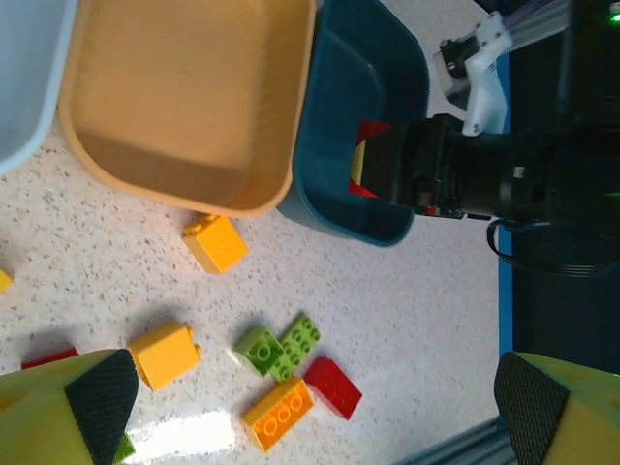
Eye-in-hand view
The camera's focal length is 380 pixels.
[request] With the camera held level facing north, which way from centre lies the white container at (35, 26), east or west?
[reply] west
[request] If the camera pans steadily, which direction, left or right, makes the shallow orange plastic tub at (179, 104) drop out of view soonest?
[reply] right
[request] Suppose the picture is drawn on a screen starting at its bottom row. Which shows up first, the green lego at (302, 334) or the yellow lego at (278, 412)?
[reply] the yellow lego
